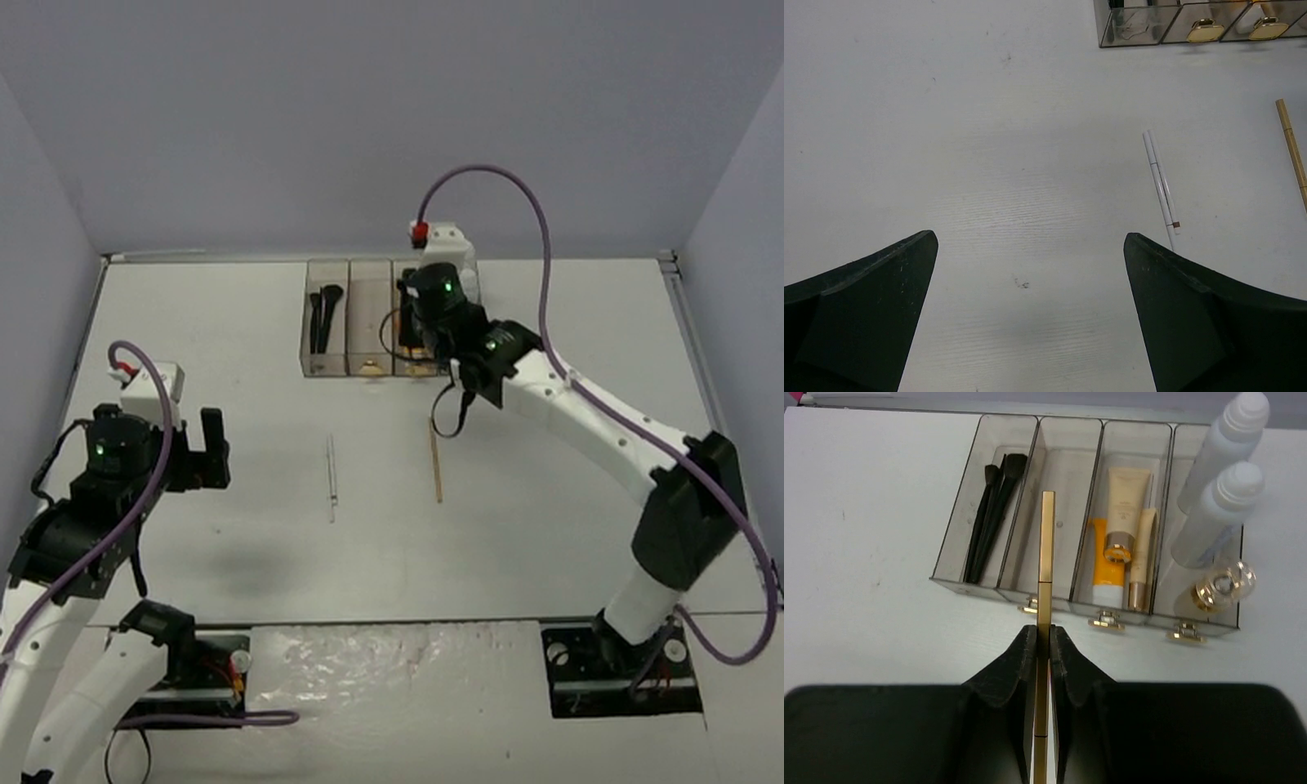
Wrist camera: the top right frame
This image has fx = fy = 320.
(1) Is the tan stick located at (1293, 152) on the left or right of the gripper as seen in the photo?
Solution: right
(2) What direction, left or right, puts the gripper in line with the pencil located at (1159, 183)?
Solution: right
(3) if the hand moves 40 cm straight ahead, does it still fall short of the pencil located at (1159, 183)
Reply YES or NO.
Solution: NO
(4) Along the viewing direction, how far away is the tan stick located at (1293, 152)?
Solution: approximately 38.0 cm
